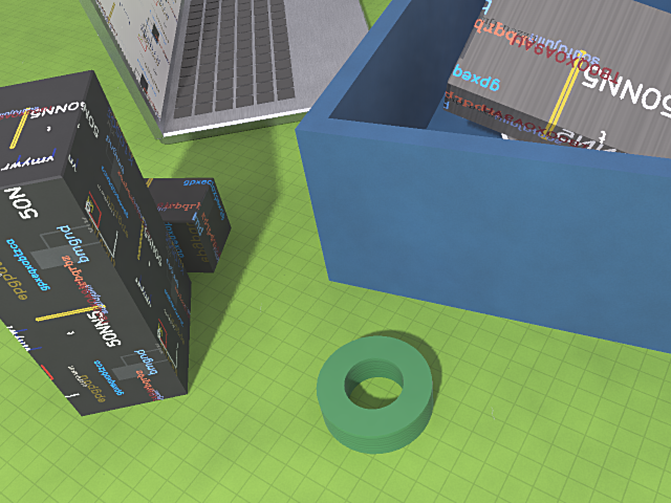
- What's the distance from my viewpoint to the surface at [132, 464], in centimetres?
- 34 centimeters
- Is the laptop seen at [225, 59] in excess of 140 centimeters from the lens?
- no
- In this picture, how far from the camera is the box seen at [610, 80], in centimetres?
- 38 centimeters
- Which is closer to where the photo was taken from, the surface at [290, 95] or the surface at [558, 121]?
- the surface at [558, 121]
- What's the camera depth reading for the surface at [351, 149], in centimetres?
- 33 centimeters
